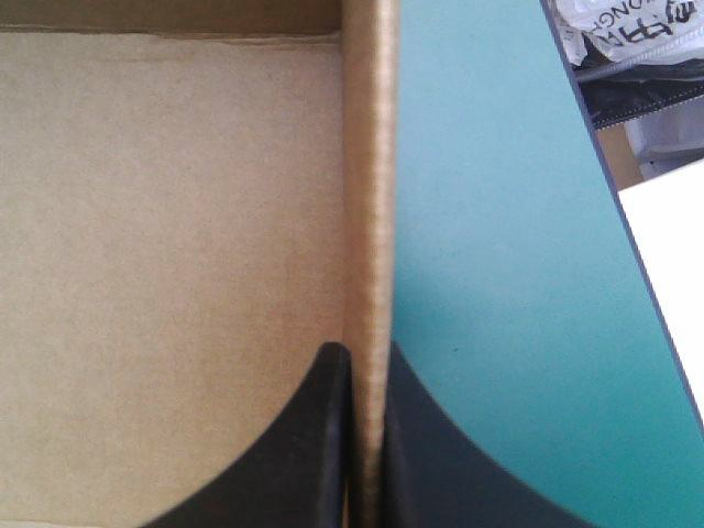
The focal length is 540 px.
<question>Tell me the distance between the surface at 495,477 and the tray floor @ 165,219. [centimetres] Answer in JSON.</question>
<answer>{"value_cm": 13.6}</answer>
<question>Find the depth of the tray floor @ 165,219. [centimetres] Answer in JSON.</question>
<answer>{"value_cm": 17.5}</answer>
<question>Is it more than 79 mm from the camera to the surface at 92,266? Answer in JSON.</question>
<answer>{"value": true}</answer>
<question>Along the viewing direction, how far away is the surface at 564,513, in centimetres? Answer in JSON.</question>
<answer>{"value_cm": 6.1}</answer>
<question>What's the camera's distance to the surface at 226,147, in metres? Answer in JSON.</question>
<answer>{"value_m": 0.174}</answer>
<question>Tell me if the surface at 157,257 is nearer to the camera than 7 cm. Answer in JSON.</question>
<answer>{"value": false}</answer>
